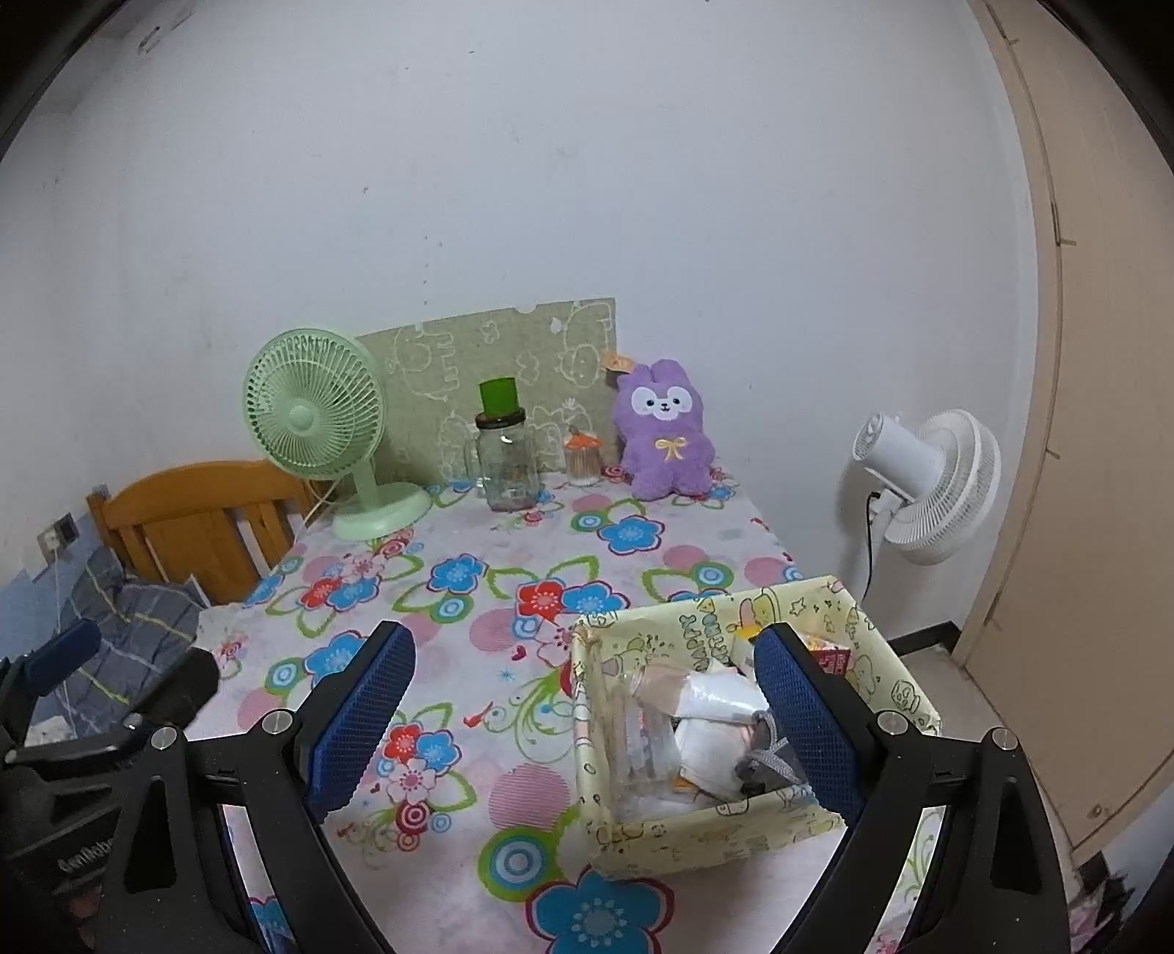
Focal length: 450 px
Would the green desk fan near (316, 419) survive a crop that discards the right half of the image?

Yes

Which side should I shove the pale yellow printed fabric box near (893, 677) from, left or right, so it slides out of the frame across the more distant side edge?

Right

Moving the pale yellow printed fabric box near (893, 677) which way, right or left, would make it less off-centre in the picture?

Left

If a pointer landed on the green desk fan near (316, 419) when it was meant for the purple plush rabbit near (663, 432), which direction would correct it, right or left?

Right

